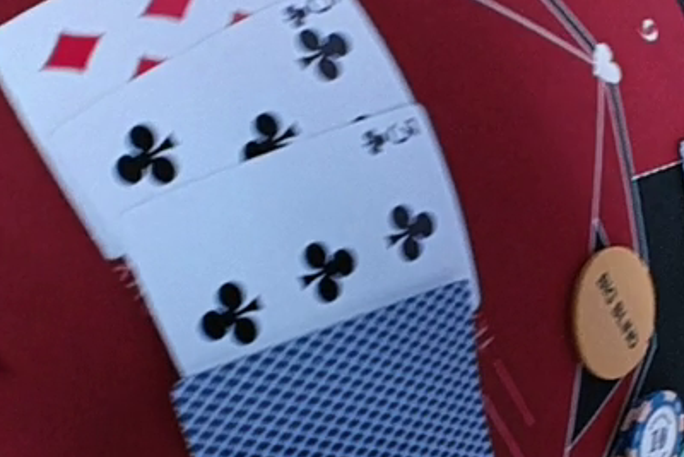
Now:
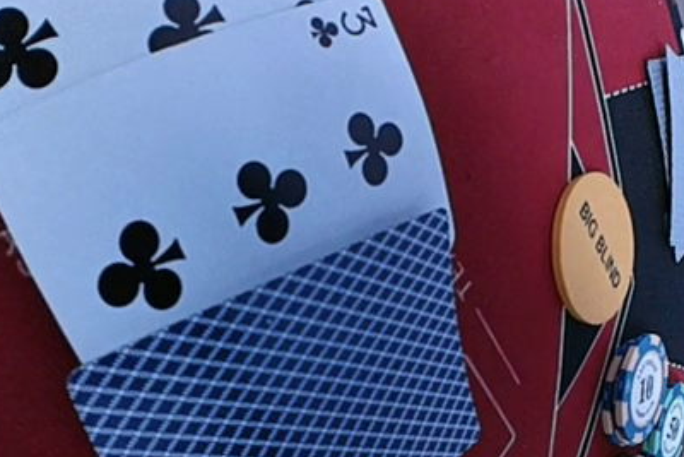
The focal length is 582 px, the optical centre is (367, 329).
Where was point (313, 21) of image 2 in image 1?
[366, 133]
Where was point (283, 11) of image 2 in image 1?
[343, 126]
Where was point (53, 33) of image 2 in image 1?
[173, 144]
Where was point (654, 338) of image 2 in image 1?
[668, 394]
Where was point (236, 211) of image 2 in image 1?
[300, 278]
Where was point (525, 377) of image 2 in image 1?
[539, 419]
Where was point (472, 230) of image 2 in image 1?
[496, 295]
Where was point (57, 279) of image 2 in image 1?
[171, 319]
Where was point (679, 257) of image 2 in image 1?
out of view
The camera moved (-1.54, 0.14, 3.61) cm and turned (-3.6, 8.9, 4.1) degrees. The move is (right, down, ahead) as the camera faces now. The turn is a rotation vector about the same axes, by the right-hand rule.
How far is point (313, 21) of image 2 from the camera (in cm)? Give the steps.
In image 1: (366, 133)
Lens distortion: too large to triangulate
Estimated depth ≈ 10.1 cm
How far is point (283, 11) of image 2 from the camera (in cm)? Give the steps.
In image 1: (343, 126)
Lens distortion: too large to triangulate
Estimated depth ≈ 9.7 cm
